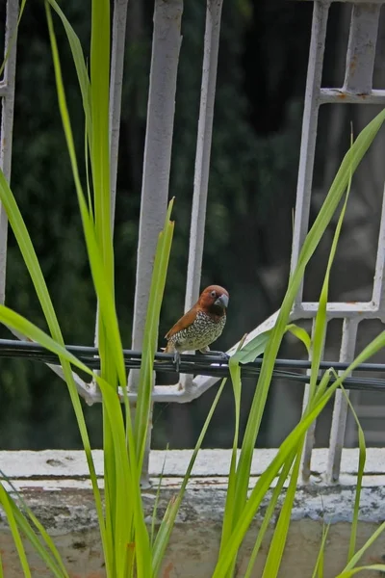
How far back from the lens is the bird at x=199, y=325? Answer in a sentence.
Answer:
The camera is 1.32 m from the bird at x=199, y=325.
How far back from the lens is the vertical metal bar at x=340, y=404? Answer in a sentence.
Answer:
The camera is 1.41 m from the vertical metal bar at x=340, y=404.
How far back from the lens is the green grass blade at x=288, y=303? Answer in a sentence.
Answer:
The camera is 1.00 m from the green grass blade at x=288, y=303.
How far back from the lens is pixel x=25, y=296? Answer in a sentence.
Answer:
The camera is 1.76 m from pixel x=25, y=296.
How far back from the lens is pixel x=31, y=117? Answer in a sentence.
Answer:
The camera is 1.72 m from pixel x=31, y=117.
